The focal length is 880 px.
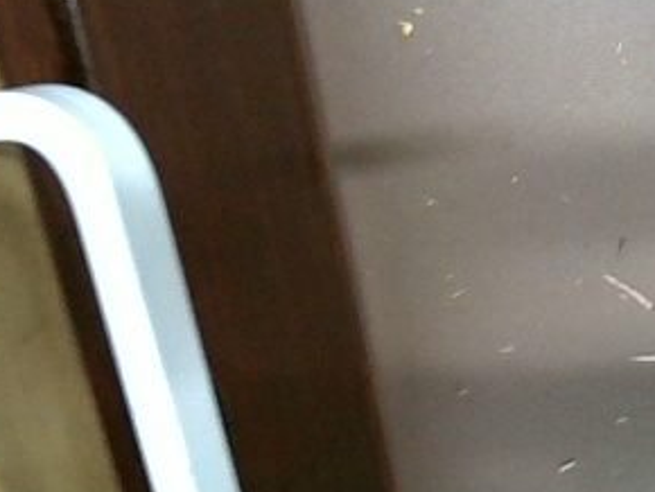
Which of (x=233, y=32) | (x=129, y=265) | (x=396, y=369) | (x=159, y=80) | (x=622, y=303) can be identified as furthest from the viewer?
(x=396, y=369)

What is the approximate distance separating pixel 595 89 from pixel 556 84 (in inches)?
0.43

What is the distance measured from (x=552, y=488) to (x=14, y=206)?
0.684ft

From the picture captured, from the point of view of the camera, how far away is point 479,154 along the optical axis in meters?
0.266

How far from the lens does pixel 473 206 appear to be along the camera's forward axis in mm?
271

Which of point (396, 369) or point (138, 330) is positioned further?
point (396, 369)

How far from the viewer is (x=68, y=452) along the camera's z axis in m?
0.154

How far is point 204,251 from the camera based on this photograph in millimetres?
207

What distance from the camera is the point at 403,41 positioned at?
26.4cm

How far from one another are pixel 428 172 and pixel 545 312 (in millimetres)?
57

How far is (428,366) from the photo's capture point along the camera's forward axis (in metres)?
0.293

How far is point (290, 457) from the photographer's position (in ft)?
0.777

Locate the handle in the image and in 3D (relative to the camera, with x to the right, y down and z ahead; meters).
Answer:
(152, 359), at (-0.026, 0.017, 0.135)

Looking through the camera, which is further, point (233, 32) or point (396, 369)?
point (396, 369)

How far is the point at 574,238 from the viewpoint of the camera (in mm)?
262

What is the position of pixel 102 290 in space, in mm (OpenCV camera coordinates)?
(-34, 7, 134)

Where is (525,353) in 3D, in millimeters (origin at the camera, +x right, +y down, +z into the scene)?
(64, 34, 279)

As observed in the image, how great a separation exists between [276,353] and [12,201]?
103mm
